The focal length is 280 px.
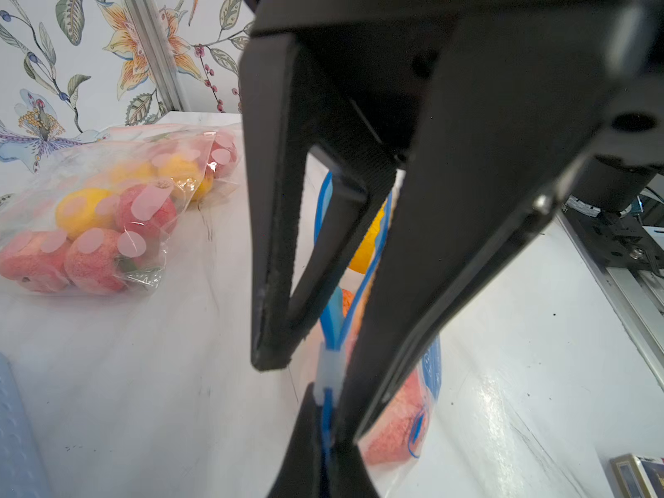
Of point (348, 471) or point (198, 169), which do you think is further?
point (198, 169)

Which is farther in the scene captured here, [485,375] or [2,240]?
[2,240]

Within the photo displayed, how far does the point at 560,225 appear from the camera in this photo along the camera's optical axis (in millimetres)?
363

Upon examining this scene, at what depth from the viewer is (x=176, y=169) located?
329 millimetres

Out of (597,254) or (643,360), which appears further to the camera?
(597,254)

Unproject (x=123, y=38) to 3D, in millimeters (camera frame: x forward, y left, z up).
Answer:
(535, 420, 397)

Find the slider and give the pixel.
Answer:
[328, 367]

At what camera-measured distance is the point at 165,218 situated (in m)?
0.293

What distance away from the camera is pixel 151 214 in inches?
11.02

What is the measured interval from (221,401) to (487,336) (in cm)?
23.8

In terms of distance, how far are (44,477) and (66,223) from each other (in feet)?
0.652

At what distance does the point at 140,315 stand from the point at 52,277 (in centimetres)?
9.3

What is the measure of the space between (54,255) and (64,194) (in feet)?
0.259

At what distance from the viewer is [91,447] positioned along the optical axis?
0.201 meters

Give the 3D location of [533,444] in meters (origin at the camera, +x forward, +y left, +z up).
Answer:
(0.209, -0.144, -0.132)

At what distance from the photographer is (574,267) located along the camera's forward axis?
31.7cm

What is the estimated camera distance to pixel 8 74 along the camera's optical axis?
0.375 metres

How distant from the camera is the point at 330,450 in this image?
0.220 ft
